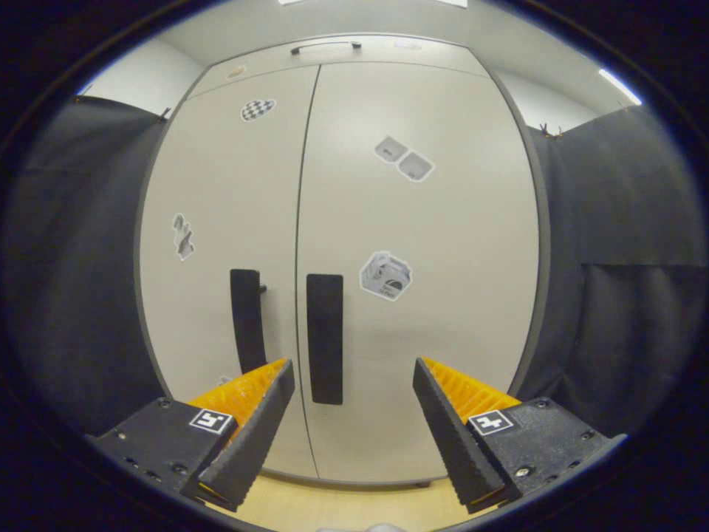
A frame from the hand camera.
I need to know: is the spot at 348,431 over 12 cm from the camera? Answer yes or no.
yes
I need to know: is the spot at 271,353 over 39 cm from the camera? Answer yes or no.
no
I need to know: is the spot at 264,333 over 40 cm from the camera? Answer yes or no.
no
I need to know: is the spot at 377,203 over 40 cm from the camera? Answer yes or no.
no
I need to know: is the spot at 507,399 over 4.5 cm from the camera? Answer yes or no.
yes
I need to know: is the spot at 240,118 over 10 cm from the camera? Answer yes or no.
yes
